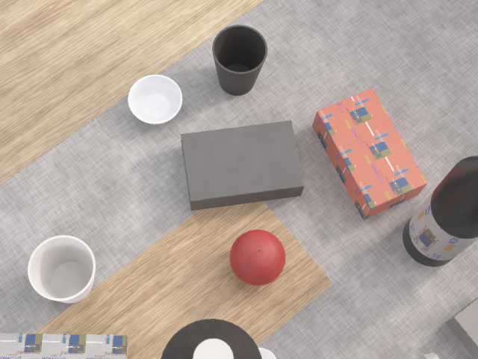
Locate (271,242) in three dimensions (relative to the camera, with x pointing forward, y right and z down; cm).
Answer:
(112.5, 4.6, 9.0)

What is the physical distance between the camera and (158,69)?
212.5cm

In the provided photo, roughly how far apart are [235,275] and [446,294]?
1.036 feet

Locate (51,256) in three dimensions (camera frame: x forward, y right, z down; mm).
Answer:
(1130, -266, 109)

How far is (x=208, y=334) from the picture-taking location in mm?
639

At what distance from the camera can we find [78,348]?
1094 mm

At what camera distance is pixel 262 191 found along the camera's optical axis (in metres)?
1.176

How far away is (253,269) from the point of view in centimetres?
111.3

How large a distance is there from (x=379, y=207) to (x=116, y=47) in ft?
3.840

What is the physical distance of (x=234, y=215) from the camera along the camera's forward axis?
120.9 centimetres

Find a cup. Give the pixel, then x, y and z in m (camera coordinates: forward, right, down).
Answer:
[238, 57], at (1.278, -0.001, -0.197)

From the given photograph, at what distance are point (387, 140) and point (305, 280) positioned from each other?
0.245m

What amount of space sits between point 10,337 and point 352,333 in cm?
48.5

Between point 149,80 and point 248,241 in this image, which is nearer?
point 248,241

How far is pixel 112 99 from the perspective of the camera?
6.851ft

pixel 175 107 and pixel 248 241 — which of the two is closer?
pixel 248 241

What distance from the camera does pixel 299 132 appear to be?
4.144ft

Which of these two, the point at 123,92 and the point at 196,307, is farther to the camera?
the point at 123,92
